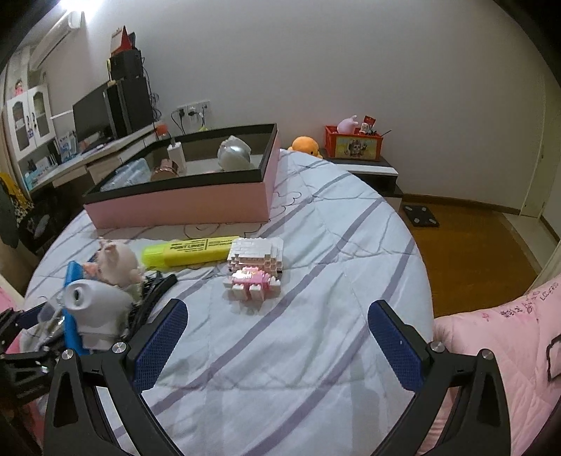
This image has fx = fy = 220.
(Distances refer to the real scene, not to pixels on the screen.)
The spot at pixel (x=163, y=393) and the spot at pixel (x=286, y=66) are 140.4 cm apart.
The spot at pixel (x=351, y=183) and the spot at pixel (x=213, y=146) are 27.0 cm apart.
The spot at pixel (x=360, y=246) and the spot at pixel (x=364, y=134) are 114.7 cm apart.
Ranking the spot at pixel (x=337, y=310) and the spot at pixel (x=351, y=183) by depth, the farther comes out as the spot at pixel (x=351, y=183).
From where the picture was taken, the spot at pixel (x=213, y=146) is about 37.8 cm away.
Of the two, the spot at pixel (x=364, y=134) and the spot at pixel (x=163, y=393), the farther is the spot at pixel (x=364, y=134).
